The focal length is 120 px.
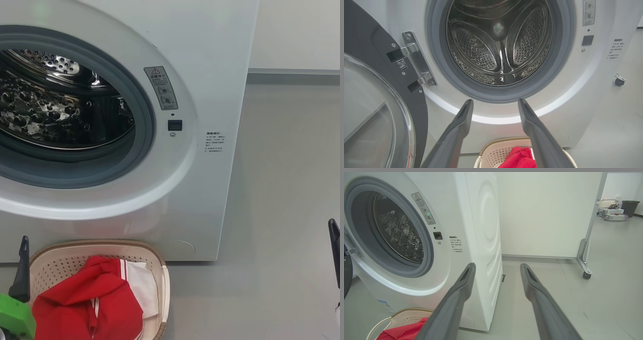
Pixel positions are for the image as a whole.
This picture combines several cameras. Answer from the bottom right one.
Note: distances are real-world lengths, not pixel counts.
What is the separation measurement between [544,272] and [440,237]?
83.7cm

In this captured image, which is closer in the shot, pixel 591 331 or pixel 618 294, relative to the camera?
pixel 591 331

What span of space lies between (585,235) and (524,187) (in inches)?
22.25

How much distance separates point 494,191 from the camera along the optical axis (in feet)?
1.811

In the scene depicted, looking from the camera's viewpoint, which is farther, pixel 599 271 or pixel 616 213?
pixel 616 213

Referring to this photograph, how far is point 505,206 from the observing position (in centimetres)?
83.3

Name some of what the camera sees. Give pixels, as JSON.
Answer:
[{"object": "dark bin", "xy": [629, 207]}]

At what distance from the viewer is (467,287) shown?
8.4cm

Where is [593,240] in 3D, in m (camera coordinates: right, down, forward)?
(1.250, -0.301, 1.362)

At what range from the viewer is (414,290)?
490 millimetres

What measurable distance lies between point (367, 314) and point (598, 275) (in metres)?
1.638

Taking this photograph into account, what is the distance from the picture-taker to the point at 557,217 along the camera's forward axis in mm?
799

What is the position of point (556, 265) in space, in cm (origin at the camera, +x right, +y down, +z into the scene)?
(55.1, 1.3, 98.2)

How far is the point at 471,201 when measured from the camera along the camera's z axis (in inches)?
12.19

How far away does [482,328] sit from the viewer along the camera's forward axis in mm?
529

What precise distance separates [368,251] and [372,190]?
26.8 cm

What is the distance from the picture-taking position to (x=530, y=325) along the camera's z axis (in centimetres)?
56.9

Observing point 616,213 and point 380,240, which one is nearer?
point 380,240
